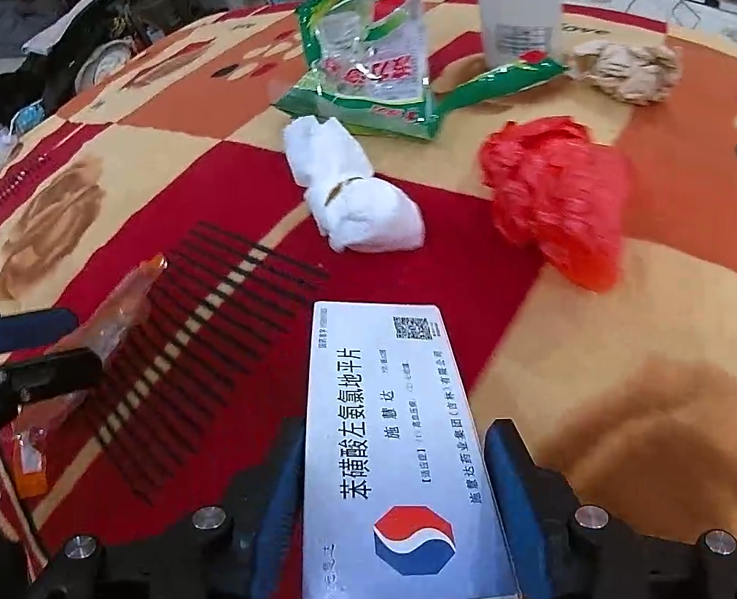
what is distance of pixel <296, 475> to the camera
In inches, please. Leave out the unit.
3.9

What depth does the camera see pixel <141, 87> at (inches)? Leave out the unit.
21.1

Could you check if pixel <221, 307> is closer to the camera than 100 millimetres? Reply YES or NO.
NO

